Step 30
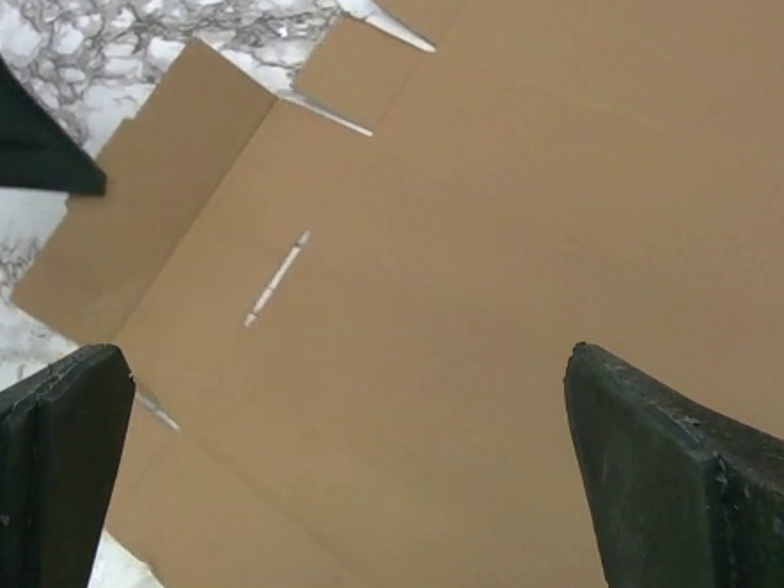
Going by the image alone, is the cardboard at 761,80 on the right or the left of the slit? right
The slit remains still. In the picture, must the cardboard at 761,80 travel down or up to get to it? down
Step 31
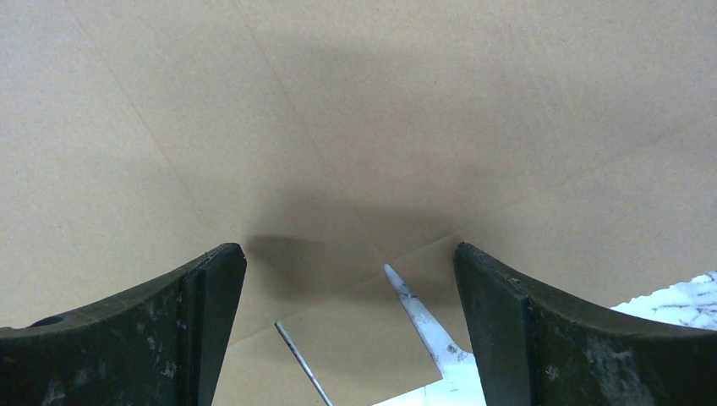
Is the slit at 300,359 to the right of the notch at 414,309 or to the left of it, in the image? left
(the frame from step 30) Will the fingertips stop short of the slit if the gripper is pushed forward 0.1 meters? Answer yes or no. yes
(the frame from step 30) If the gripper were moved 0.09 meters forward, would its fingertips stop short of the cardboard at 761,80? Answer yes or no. yes
